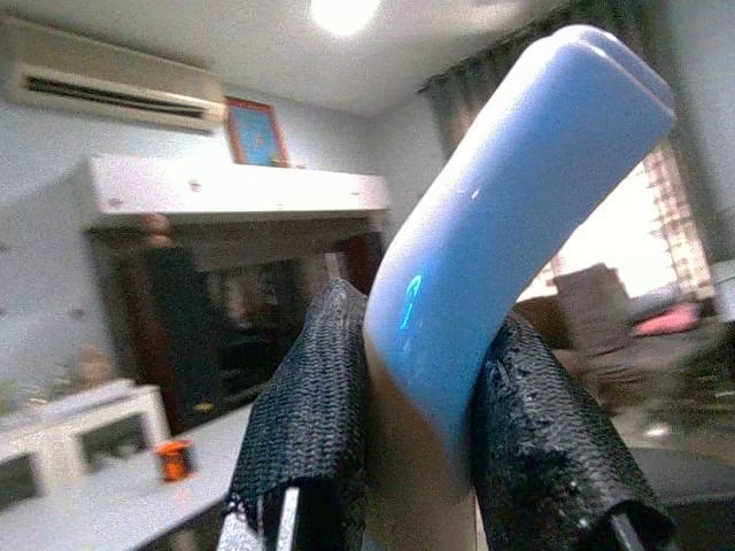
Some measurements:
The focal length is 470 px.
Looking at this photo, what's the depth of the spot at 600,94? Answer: Close to 2.7 in.
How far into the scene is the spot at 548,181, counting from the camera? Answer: 2.8 in.
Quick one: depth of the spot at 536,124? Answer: Somewhere near 2.7 in.
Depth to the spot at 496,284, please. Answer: Roughly 2.8 in.
